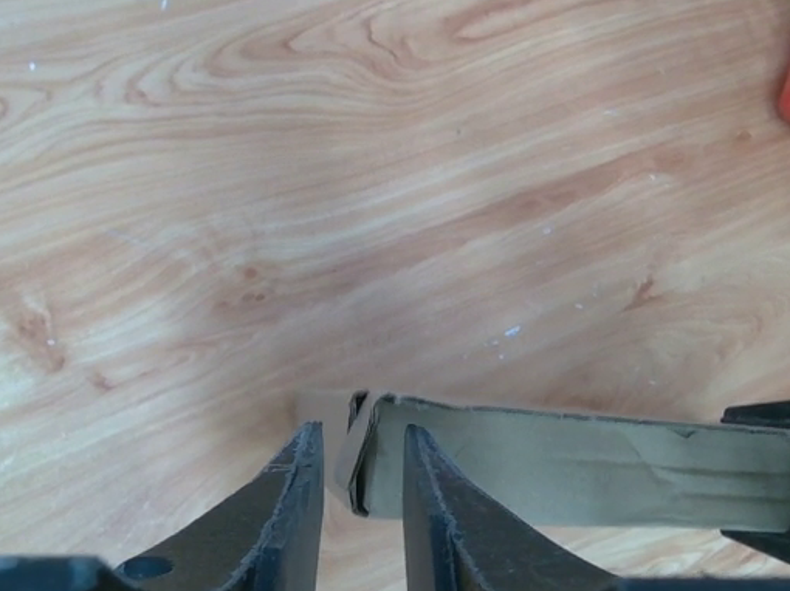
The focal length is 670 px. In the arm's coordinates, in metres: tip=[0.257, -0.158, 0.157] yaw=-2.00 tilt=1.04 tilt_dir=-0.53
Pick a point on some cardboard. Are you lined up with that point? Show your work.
Cardboard: at (577, 469)
Spot straight below the gripper: (350, 439)
Gap right in the image ≈ 0.060 m
Gap up in the image ≈ -0.007 m
Image right, in the arm's axes = (cos(yaw), sin(yaw)) = (cos(-2.00), sin(-2.00)) = (-0.416, -0.909)
Image up, in the arm's axes = (-sin(yaw), cos(yaw)) = (0.909, -0.416)
Move = gap right × image right + gap up × image up = 0.060 × (-0.416, -0.909) + (-0.007) × (0.909, -0.416) = (-0.031, -0.052) m
New position = tip + move = (0.257, -0.158) + (-0.031, -0.052) = (0.226, -0.210) m
Length of the move = √((-0.031)² + (-0.052)²) = 0.061 m
Lined up (within 0.02 m)? 0.061 ≥ 0.02, so no
